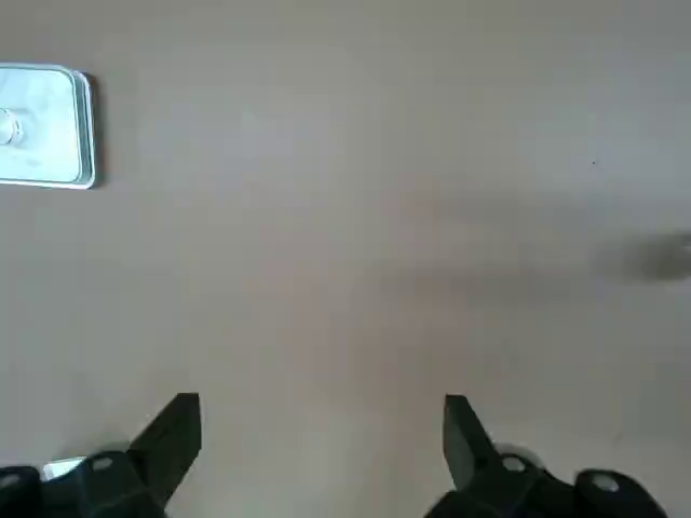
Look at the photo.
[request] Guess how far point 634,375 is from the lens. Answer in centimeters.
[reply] approx. 59.3 centimeters
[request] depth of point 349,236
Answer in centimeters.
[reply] approx. 58.2 centimeters
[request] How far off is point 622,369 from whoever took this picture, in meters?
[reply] approx. 0.593 meters
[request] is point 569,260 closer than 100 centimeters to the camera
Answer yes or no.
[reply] yes
